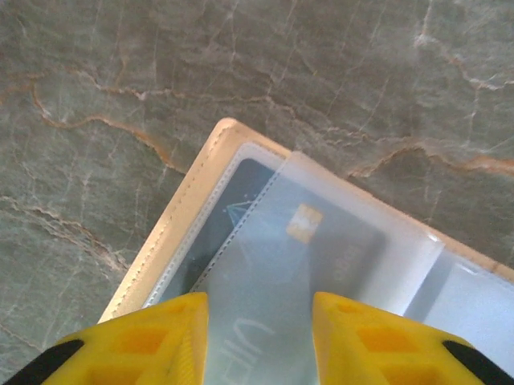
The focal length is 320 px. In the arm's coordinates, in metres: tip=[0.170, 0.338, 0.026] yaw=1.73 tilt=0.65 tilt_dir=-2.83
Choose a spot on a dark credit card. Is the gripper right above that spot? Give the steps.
Dark credit card: pixel (320, 241)
Going straight down, the gripper lands at: (262, 305)
Error right in the image ≈ 0.018 m
Error up in the image ≈ 0.019 m
Image right, in the arm's axes = (cos(yaw), sin(yaw)) = (cos(1.73), sin(1.73)) = (-0.159, 0.987)
Image up, in the arm's axes = (-sin(yaw), cos(yaw)) = (-0.987, -0.159)
Move = error right × image right + error up × image up = 0.018 × (-0.159, 0.987) + 0.019 × (-0.987, -0.159) = (-0.022, 0.015) m
New position = tip + move = (0.170, 0.338) + (-0.022, 0.015) = (0.148, 0.353) m
Length of the move = √((-0.022)² + 0.015²) = 0.027 m
Lined up (within 0.02 m)? 0.027 ≥ 0.02, so no
